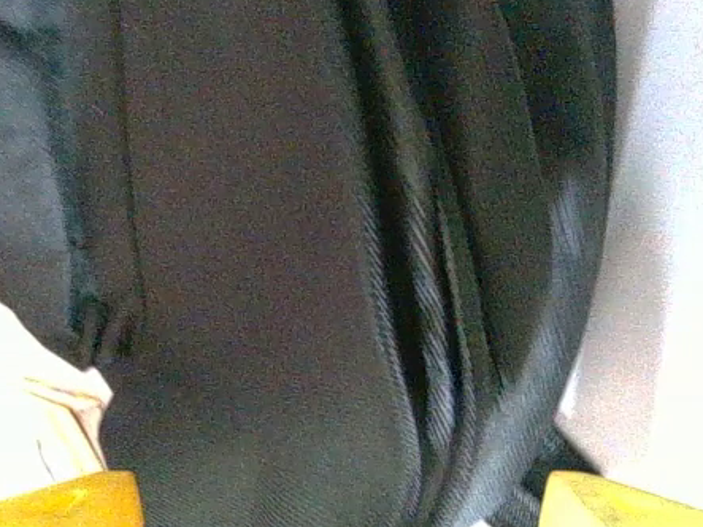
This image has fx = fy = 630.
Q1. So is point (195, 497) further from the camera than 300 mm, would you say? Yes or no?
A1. no

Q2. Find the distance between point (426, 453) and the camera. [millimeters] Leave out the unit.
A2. 124

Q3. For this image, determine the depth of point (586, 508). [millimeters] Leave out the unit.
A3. 78

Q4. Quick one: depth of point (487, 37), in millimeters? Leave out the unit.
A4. 117

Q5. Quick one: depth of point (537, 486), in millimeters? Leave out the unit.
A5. 171

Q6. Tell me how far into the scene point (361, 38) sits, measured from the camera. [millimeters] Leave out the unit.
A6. 118

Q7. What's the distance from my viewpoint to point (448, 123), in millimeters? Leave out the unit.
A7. 121

